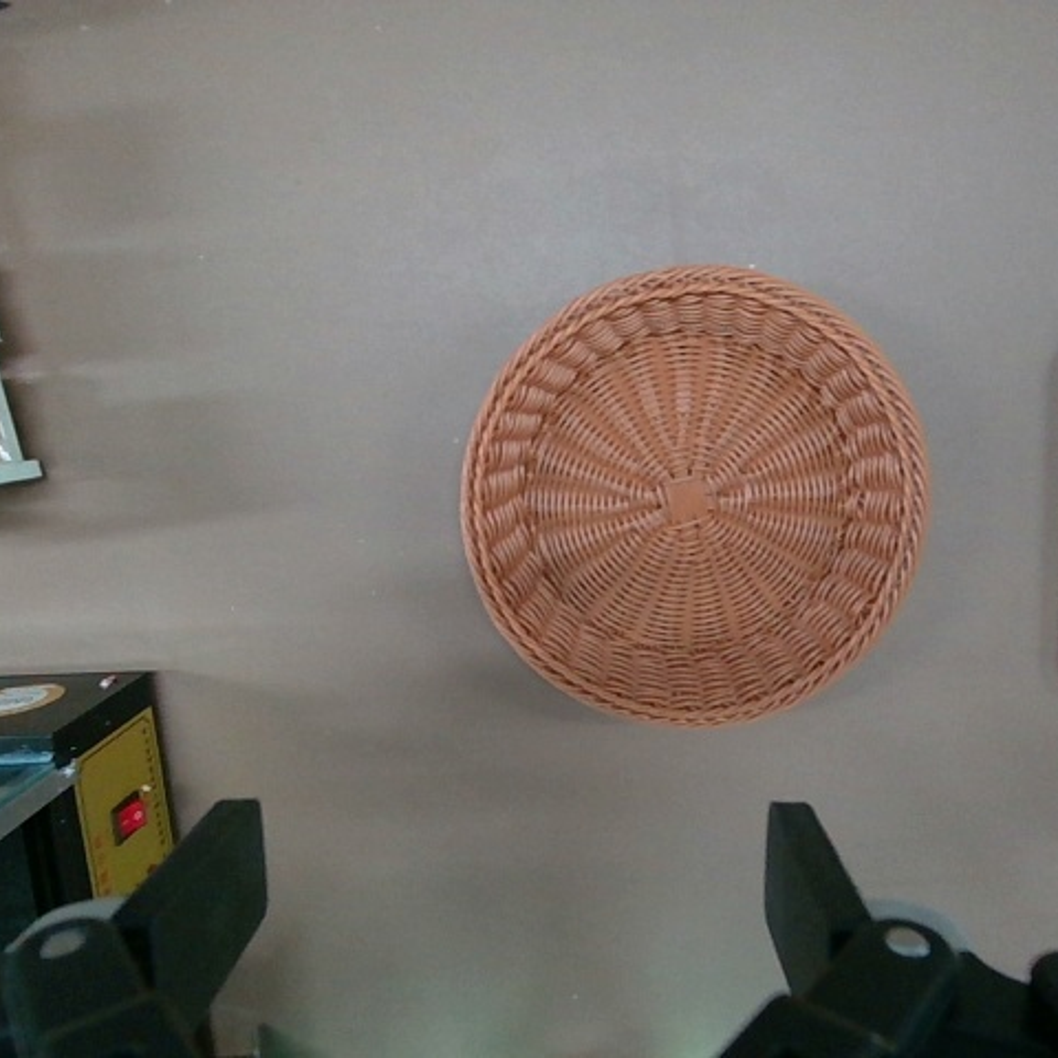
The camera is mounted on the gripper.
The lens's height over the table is 0.589m.
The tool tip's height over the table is 0.439m.
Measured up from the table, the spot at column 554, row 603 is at 0.020m.
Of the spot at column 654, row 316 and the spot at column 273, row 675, the spot at column 273, row 675 is lower.
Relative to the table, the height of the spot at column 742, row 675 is 0.032m.
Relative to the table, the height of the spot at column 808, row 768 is 0.000m.
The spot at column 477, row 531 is 0.055m above the table.
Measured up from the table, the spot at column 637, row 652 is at 0.018m.
